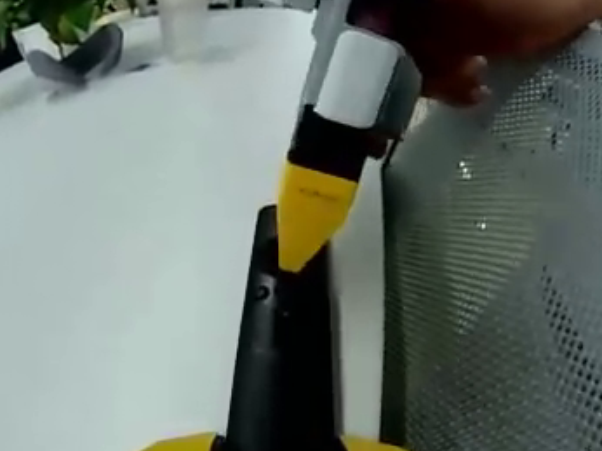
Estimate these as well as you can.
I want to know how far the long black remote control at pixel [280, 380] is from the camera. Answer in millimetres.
124
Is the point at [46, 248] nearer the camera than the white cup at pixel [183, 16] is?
Yes
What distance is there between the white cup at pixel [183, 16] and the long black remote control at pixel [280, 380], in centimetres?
57
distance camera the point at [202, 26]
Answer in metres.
0.54
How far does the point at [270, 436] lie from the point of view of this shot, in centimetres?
11
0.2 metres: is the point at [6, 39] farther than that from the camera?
Yes
